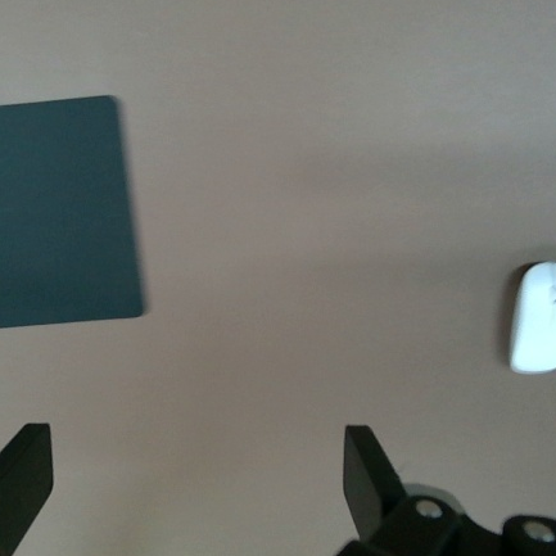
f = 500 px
Measuring the mouse near x=548, y=316's sideways offset from the gripper along the camera's left-to-right axis, is it positive or negative? positive
If this photo were flipped left-to-right, on which side would the mouse near x=548, y=316 appear, left or right? left
